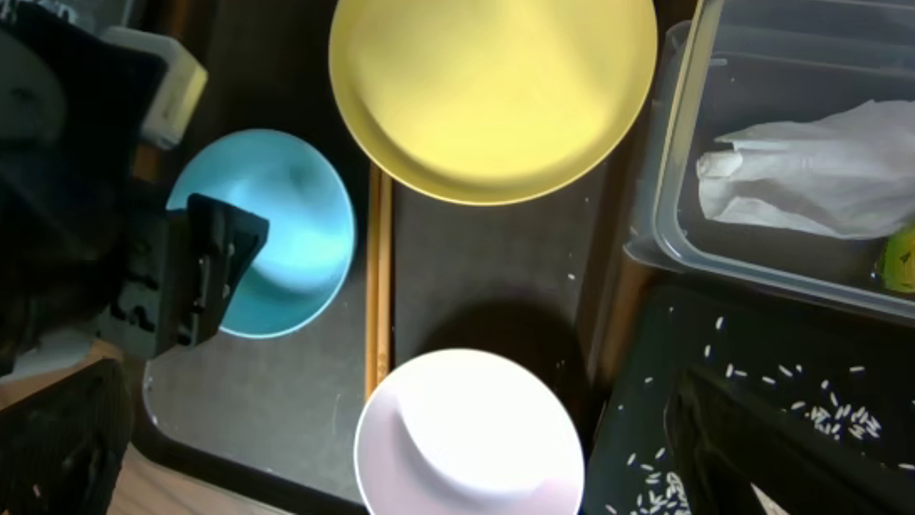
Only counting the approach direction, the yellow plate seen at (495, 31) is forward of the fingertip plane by 27.4 centimeters.
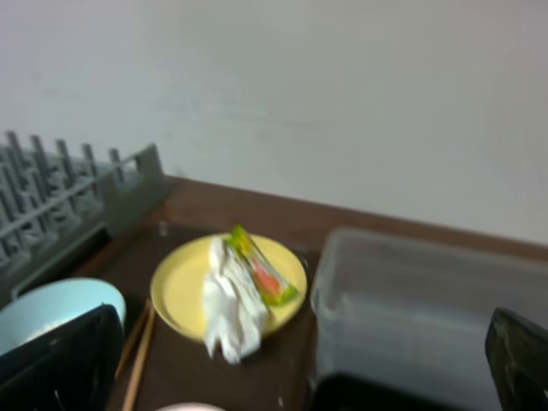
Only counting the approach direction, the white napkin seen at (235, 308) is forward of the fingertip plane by 24.6 centimeters.
